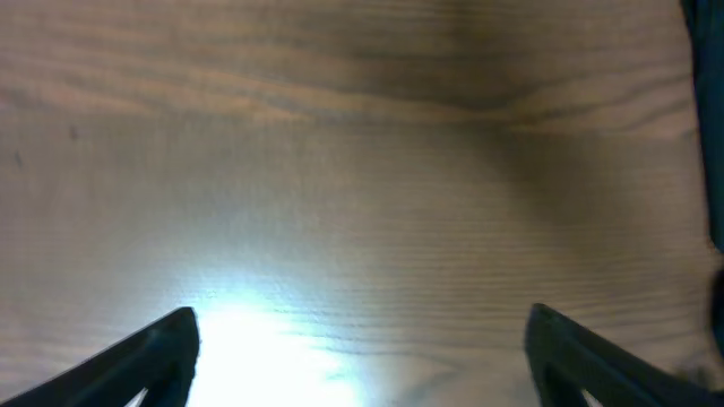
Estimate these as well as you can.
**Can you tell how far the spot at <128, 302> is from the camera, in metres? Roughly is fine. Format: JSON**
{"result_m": 0.25}

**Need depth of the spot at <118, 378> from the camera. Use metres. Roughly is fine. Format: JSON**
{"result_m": 0.06}

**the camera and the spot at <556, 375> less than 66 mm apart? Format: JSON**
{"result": false}

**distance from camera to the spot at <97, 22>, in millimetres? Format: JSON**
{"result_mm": 245}

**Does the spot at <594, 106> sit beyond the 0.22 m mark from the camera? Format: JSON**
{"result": true}

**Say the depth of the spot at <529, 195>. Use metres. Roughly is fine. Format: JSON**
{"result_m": 0.27}

